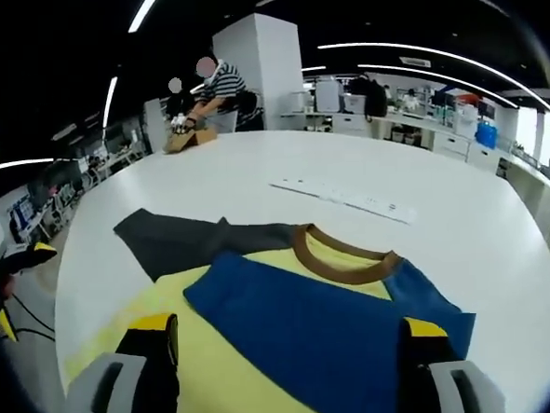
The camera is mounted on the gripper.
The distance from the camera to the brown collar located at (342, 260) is 8.3 inches.
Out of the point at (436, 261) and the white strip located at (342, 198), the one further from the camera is the white strip located at (342, 198).
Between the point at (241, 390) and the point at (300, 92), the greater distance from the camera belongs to the point at (300, 92).
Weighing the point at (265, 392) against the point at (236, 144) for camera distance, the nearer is the point at (265, 392).
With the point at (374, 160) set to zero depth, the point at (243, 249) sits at -9.9 inches.
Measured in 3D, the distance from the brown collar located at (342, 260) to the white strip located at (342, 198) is 6.3 inches.
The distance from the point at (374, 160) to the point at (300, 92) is 91.3 inches.
